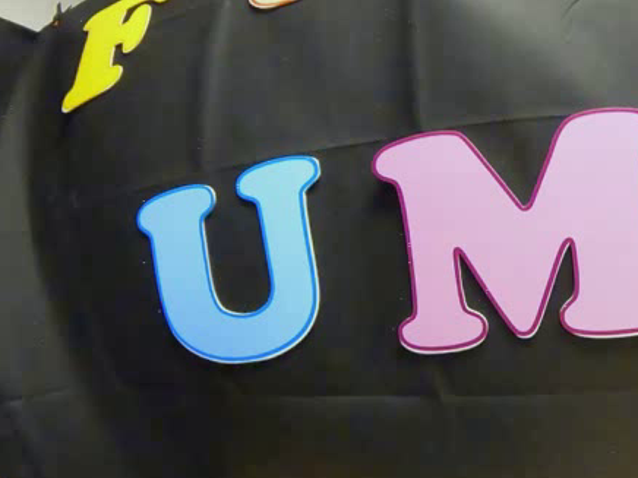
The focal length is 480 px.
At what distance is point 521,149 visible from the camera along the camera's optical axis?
539 millimetres

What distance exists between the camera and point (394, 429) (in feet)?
1.959

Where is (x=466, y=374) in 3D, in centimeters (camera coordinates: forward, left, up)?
(55.3, -18.4, -19.7)

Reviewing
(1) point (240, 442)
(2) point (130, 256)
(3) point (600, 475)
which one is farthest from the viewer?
(2) point (130, 256)

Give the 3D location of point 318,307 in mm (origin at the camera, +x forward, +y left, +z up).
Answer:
(648, 2, -107)

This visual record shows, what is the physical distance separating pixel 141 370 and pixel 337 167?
0.530 m

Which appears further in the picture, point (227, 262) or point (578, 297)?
point (227, 262)

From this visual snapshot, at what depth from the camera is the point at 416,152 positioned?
595 millimetres

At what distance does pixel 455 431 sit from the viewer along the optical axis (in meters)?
0.559

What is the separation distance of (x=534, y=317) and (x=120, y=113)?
828 millimetres

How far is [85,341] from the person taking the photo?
33.77 inches

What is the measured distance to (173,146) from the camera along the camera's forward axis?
764 millimetres

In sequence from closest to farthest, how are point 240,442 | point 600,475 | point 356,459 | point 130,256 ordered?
1. point 600,475
2. point 356,459
3. point 240,442
4. point 130,256

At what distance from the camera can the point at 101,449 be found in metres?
0.820

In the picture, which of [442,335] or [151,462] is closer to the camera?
[442,335]

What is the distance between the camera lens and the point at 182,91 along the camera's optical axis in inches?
30.35

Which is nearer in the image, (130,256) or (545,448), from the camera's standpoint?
(545,448)

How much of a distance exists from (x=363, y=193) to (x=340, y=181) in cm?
4.1

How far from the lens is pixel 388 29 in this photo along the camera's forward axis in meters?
0.640

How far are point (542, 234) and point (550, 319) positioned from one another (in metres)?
0.120

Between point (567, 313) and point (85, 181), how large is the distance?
0.885 meters

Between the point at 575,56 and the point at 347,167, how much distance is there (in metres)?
0.354

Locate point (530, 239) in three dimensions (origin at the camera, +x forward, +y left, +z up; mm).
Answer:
(521, -249, 5)
